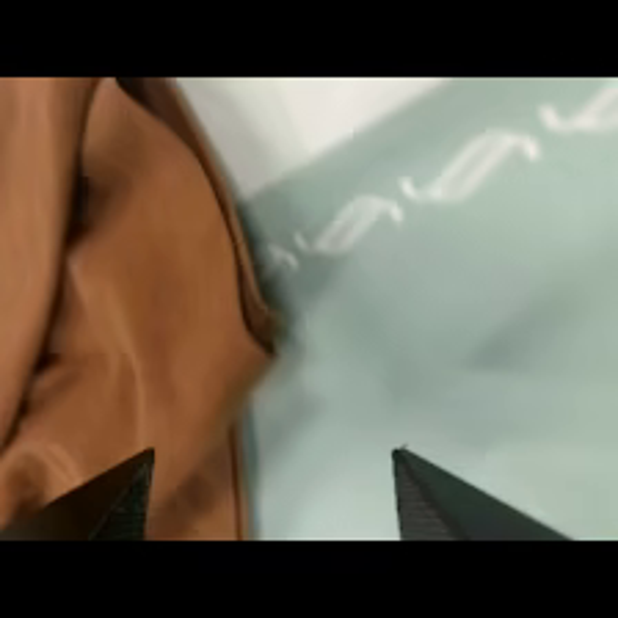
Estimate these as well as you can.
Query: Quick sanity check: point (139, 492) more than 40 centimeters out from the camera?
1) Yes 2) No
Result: 2) No
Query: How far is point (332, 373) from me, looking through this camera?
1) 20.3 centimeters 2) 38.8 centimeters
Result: 1) 20.3 centimeters
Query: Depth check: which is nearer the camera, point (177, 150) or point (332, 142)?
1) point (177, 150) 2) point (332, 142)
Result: 2) point (332, 142)
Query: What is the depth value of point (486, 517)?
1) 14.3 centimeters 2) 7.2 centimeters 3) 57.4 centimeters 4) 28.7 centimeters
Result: 1) 14.3 centimeters
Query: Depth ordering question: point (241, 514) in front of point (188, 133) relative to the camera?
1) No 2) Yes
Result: 1) No
